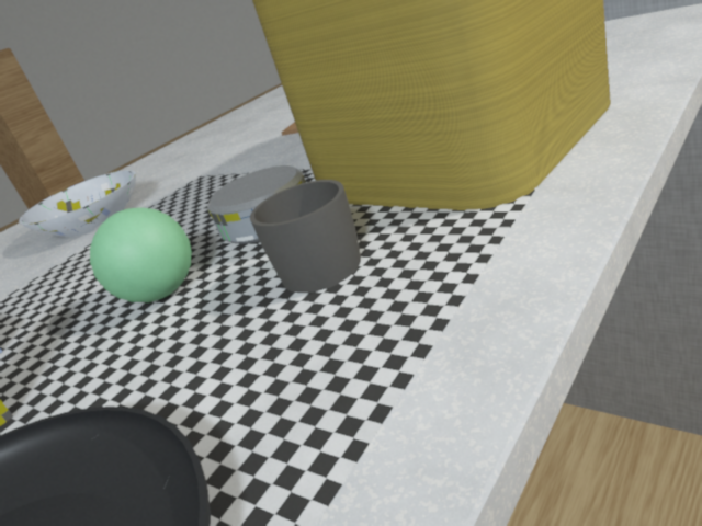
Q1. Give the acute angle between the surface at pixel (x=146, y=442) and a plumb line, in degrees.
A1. 57

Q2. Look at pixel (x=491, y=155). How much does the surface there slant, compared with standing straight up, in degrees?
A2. 0

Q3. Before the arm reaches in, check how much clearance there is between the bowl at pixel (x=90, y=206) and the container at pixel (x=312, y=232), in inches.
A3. 11.8

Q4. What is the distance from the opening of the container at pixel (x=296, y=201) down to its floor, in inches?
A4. 1.9

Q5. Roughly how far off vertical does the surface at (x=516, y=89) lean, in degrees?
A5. 0

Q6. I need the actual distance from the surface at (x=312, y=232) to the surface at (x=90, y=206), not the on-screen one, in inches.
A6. 14.1

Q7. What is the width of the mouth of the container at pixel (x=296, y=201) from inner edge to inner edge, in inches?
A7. 2.2

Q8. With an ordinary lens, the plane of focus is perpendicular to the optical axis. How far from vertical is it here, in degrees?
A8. 27

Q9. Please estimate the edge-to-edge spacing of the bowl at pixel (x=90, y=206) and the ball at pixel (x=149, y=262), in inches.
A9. 7.5

